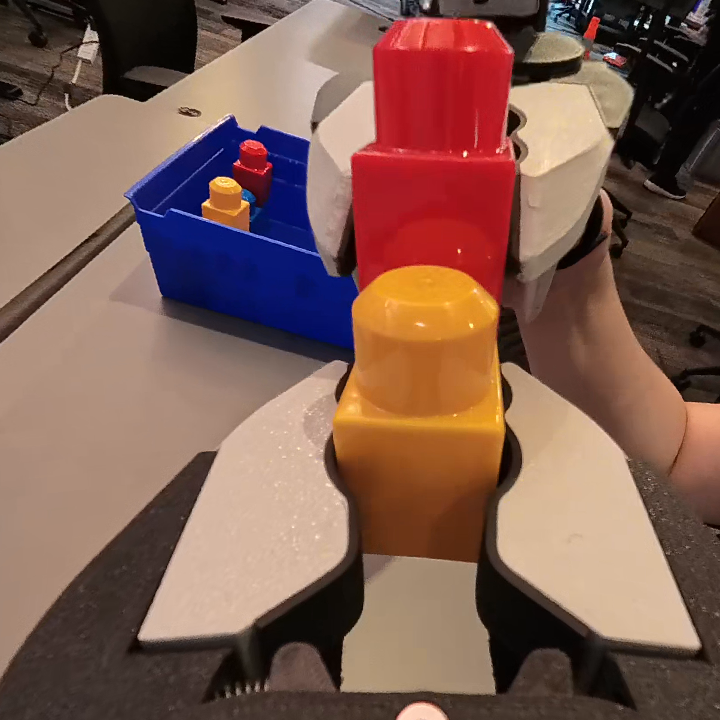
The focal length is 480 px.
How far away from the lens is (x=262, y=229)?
0.601 metres

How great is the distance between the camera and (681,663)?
52mm

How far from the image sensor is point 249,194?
54.1cm

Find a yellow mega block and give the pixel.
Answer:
(415, 457)

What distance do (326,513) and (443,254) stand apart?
0.188 feet

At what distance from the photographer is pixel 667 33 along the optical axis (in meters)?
3.753

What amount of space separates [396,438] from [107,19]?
1.373 m

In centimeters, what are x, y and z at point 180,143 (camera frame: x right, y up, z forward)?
(-23.1, 28.7, 72.4)

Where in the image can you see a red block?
[434,209]

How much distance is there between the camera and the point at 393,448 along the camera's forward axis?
88 millimetres

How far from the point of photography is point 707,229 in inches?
106.76

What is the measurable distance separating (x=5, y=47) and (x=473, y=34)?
10.502 ft

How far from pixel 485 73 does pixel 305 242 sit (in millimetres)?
525

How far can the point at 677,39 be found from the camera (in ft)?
12.148

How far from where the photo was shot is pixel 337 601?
0.231ft

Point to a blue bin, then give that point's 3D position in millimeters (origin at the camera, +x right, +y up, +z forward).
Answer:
[226, 259], at (-106, 82, 436)

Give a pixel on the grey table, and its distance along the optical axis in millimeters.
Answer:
[40,445], 363 millimeters

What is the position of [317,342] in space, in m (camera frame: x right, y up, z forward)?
(-0.035, 0.014, 0.485)
